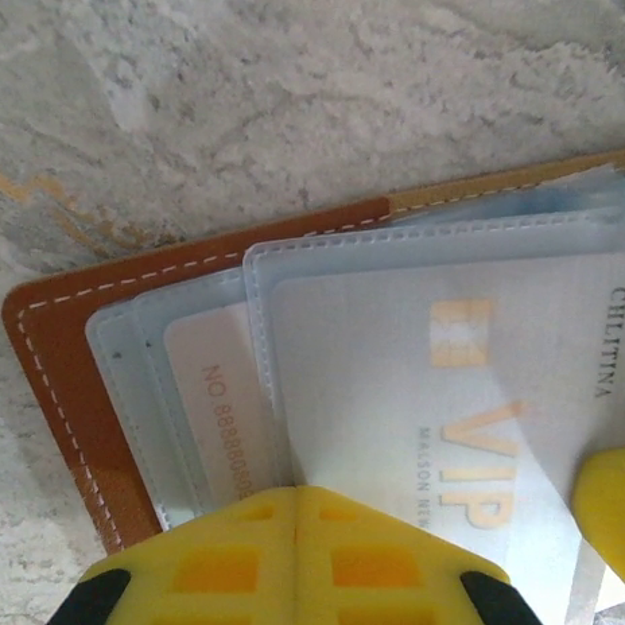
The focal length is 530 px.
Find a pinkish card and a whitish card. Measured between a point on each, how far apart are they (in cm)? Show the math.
Pinkish card: at (216, 399), depth ≈ 8.2 cm
Whitish card: at (457, 385), depth ≈ 8.2 cm
Offset across the image ≈ 3.7 cm
Depth offset = 8.2 − 8.2 = 0.0 cm
Straight-line distance = √(offset across the image² + depth offset²) = √(3.7² + 0.0²) = 3.7 cm
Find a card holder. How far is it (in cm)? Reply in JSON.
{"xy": [66, 385], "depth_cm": 7.9}
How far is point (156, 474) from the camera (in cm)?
8.7
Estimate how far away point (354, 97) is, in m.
0.075
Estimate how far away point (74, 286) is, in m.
0.074
